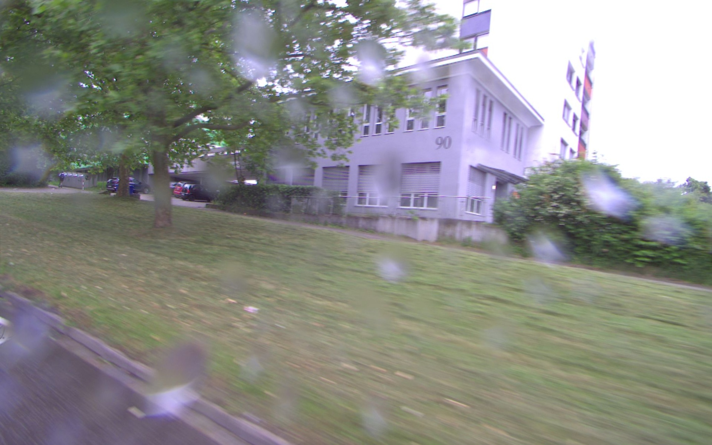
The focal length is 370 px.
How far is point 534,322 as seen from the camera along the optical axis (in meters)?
4.95

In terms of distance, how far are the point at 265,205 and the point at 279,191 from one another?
1.49m

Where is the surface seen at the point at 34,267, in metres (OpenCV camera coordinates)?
(-5.13, 0.54, 5.81)

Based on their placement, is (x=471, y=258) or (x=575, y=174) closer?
(x=471, y=258)

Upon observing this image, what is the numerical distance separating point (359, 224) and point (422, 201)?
132 inches

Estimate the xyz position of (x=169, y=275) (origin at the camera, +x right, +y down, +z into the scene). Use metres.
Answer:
(-3.10, 0.68, 6.03)

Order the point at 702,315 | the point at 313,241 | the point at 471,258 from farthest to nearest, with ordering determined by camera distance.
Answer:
1. the point at 313,241
2. the point at 471,258
3. the point at 702,315

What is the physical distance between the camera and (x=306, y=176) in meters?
24.2

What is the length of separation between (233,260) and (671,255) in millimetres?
13372

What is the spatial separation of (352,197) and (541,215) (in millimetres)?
10659

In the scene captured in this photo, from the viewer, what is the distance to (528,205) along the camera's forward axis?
1414cm

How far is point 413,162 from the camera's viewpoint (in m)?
18.8

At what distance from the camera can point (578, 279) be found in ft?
27.7

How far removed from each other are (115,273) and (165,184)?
18.1ft

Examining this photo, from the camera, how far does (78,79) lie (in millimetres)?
5145

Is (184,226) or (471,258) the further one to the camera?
(184,226)

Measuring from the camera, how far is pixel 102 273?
5.79m

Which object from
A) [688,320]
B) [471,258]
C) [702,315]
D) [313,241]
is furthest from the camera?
[313,241]

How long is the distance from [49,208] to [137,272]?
1308 cm

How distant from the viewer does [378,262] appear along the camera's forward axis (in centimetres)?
841

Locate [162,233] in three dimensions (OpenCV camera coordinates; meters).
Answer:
(-5.48, 0.03, 10.30)

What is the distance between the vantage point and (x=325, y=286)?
19.9ft

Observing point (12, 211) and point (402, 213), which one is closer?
point (12, 211)
